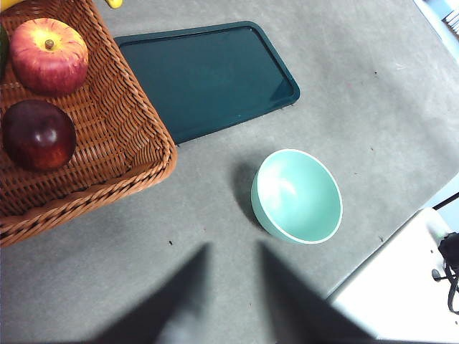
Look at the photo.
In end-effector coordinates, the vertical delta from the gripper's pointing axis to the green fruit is 8.4 cm up.
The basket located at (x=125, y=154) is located 27.9 cm from the end effector's fingertips.
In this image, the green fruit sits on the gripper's left.
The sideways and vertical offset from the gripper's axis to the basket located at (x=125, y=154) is 12.5 cm left and 3.8 cm down.
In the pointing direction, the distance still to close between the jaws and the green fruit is 23.5 cm.
